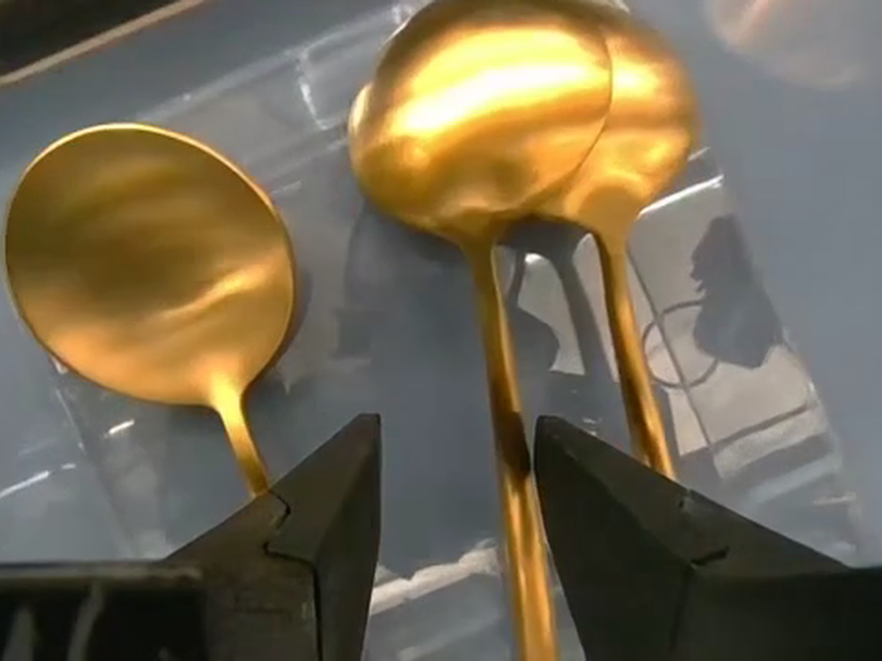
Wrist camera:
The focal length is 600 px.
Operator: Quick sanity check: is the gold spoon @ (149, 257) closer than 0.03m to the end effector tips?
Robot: no
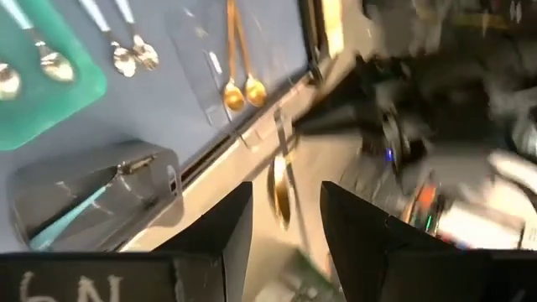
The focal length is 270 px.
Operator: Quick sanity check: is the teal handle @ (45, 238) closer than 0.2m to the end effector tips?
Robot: no
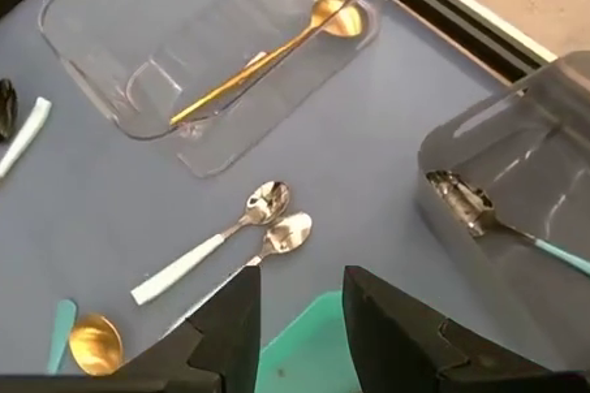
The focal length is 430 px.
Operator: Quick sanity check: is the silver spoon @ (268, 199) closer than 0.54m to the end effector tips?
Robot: yes
